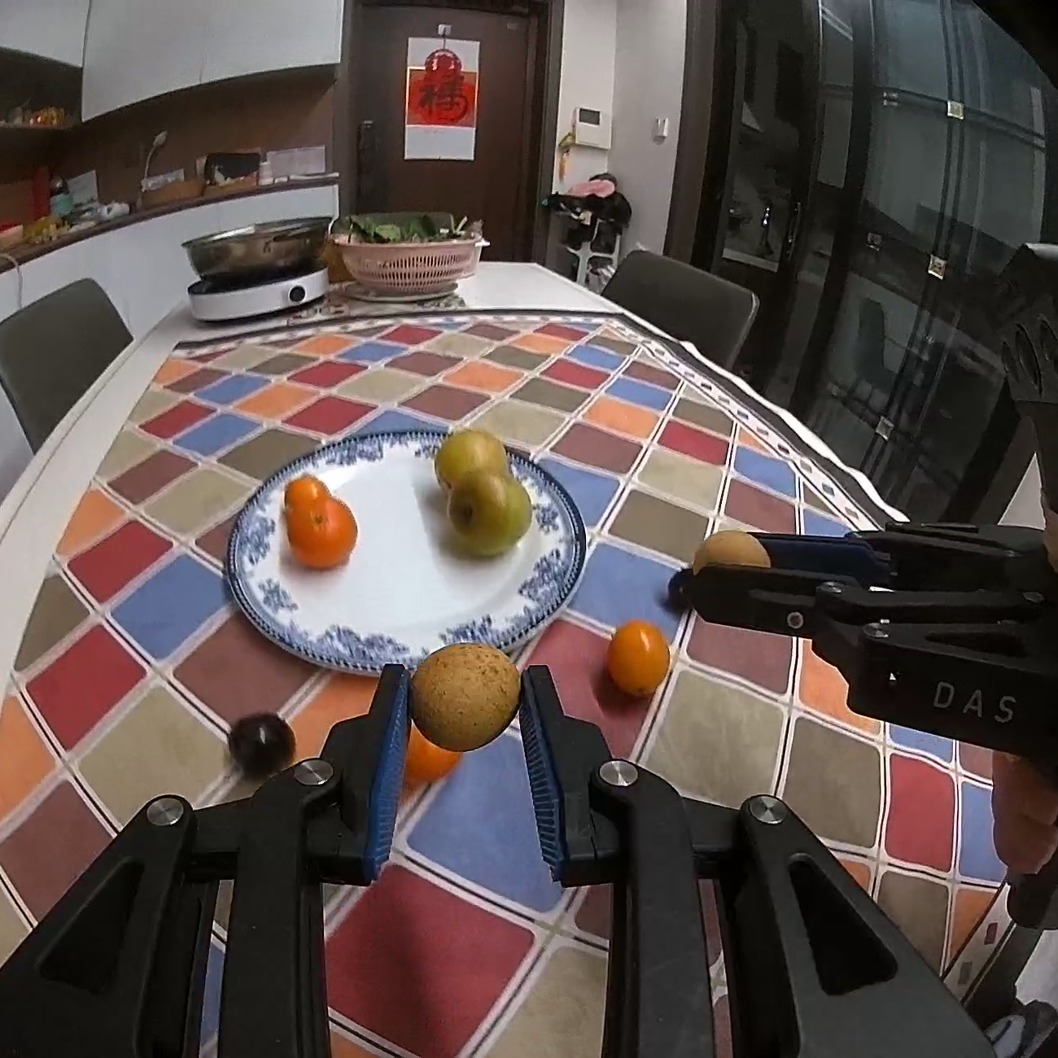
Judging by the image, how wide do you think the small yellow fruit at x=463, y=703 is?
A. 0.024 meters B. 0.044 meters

A

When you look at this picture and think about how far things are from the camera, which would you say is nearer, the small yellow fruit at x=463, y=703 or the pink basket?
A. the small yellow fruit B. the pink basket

A

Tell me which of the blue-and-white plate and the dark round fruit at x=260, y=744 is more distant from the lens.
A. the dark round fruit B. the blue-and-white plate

B

